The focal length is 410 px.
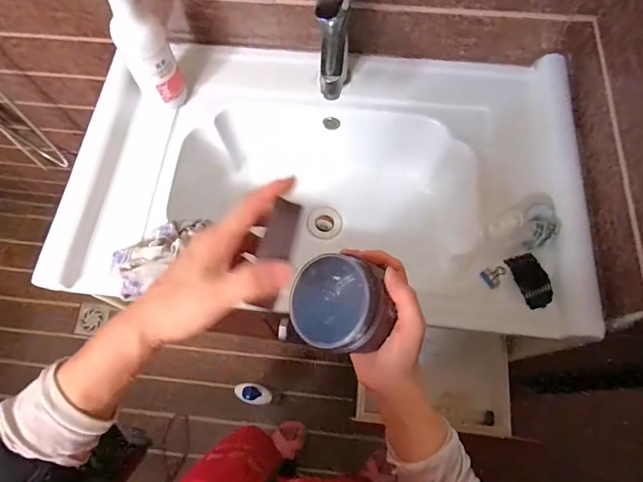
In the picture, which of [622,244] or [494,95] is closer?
[622,244]

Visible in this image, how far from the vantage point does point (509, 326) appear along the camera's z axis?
56.4 cm

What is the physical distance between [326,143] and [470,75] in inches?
10.76

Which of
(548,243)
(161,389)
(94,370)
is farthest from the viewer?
(161,389)

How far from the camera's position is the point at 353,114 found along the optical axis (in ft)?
2.31

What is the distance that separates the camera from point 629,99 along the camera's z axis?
1.729 ft

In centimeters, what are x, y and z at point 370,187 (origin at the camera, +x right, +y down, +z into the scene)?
(9.0, -9.9, 76.3)

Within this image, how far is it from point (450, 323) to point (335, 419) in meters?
0.82

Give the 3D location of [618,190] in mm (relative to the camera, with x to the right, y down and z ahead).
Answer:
(384, -65, 533)

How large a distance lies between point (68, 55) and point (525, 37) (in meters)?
0.91

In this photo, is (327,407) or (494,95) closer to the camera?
(494,95)

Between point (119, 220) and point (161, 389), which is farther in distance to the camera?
point (161, 389)

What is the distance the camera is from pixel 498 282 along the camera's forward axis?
57.1 centimetres

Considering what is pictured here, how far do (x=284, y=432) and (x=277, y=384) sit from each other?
0.466ft

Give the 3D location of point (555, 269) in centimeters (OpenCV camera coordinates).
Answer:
(32.3, 4.0, 56.7)

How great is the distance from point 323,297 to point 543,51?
1.975ft

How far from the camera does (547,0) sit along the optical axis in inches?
23.59

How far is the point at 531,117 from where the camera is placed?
672 millimetres

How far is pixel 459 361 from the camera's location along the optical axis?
0.79 m

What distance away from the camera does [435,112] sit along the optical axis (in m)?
0.70

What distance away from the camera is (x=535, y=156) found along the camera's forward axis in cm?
64.4

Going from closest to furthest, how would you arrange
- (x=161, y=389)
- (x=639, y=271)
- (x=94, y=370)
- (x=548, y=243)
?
(x=94, y=370) → (x=639, y=271) → (x=548, y=243) → (x=161, y=389)

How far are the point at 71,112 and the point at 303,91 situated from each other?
2.108 feet
